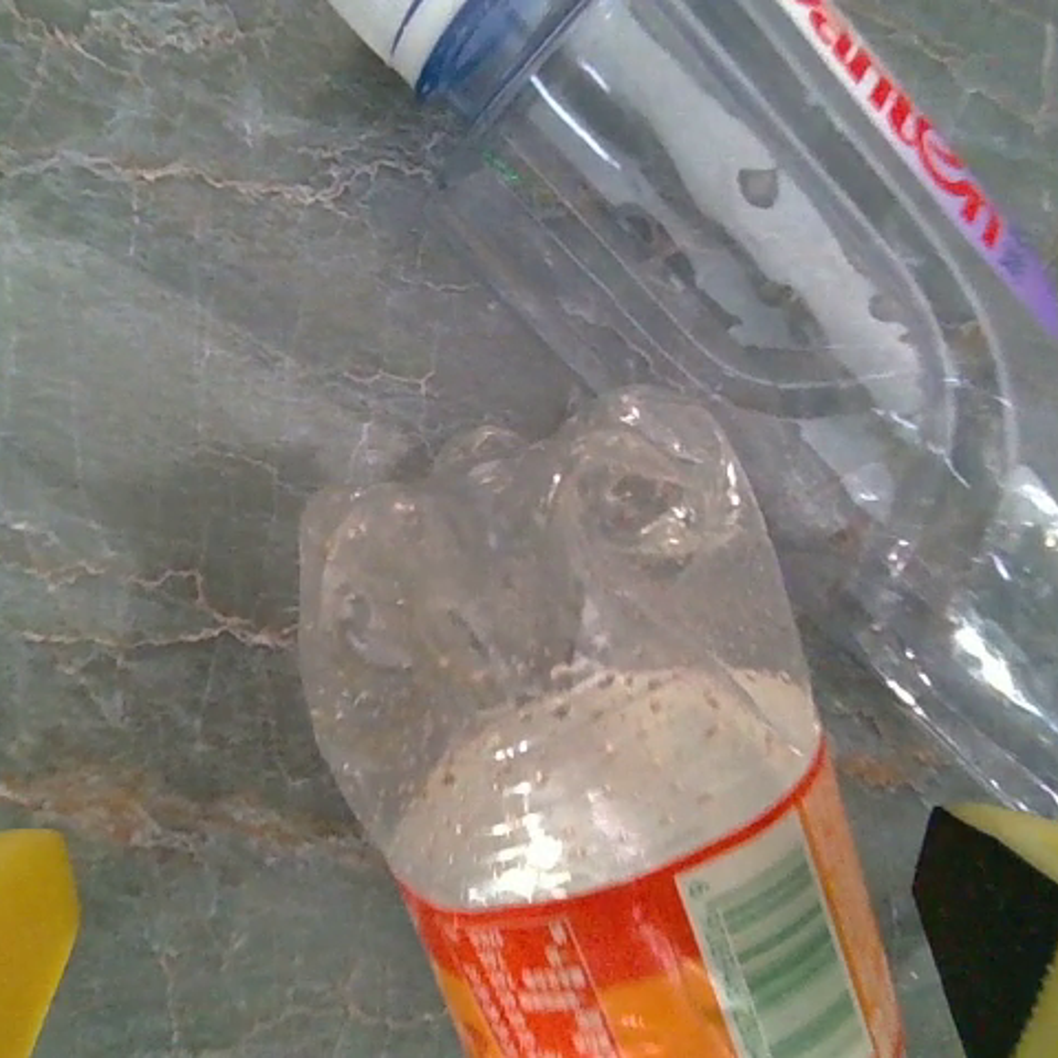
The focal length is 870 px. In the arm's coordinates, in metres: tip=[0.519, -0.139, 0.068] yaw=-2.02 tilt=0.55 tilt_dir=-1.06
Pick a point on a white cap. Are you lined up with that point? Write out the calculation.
White cap: pixel (400, 31)
Going straight down, the gripper lands at: (491, 851)
Gap right in the image ≈ -0.005 m
Gap up in the image ≈ 0.096 m
Image right, in the arm's axes = (cos(yaw), sin(yaw)) = (cos(-2.02), sin(-2.02)) = (-0.434, -0.901)
Image up, in the arm's axes = (-sin(yaw), cos(yaw)) = (0.901, -0.434)
Move = gap right · image right + gap up · image up = -0.005 · (-0.434, -0.901) + 0.096 · (0.901, -0.434) = (0.089, -0.037) m
Target = tip + move = (0.519, -0.139) + (0.089, -0.037) = (0.608, -0.176) m
Length of the move = √(0.089² + (-0.037)²) = 0.096 m
Lined up (within 0.02 m)? 0.096 ≥ 0.02, so no
